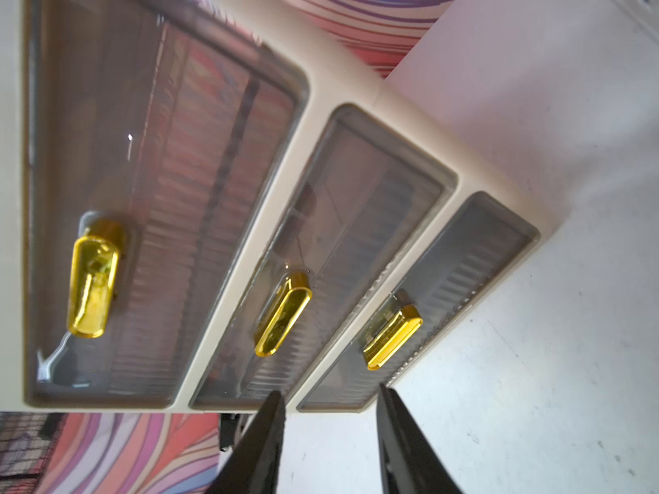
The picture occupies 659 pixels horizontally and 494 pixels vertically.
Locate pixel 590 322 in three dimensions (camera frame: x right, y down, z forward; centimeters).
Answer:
(13.6, 3.7, 14.2)

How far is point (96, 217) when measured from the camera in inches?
3.94

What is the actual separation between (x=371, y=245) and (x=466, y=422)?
136 millimetres

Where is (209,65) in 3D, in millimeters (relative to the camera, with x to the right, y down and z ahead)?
(-35, -50, 82)

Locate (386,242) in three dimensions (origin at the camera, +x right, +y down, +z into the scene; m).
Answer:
(0.028, -0.002, 0.138)

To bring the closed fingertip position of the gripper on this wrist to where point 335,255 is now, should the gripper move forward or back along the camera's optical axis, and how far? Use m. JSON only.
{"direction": "forward", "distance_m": 0.038}

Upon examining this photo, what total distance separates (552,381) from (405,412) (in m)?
0.12

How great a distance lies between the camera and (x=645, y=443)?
0.383 feet

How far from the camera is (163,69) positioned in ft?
0.27

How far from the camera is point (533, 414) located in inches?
5.98

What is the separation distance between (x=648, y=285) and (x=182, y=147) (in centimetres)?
20.8

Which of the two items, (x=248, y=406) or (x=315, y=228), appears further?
(x=248, y=406)

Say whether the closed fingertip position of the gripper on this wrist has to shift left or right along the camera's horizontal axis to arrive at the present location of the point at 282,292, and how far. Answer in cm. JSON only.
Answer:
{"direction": "left", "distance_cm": 2.5}

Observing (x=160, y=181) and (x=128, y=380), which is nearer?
(x=160, y=181)

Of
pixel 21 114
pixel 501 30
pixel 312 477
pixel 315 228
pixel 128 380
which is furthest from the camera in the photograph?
pixel 312 477

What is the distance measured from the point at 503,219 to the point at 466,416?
12.4 centimetres

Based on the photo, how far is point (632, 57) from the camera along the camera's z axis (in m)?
0.15

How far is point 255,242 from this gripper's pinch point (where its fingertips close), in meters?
0.07

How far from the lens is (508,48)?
23.0 cm

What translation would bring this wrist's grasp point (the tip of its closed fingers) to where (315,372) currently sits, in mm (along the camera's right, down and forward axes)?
(-12, 28, 91)

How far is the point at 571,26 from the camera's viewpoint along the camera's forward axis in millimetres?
191

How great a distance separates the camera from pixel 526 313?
0.17 m

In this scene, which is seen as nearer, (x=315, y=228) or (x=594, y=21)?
(x=315, y=228)

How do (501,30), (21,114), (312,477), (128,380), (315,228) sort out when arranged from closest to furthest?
1. (21,114)
2. (315,228)
3. (128,380)
4. (501,30)
5. (312,477)

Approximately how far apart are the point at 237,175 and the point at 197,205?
1.9 cm

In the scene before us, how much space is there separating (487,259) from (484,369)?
71 millimetres

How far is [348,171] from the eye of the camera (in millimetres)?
110
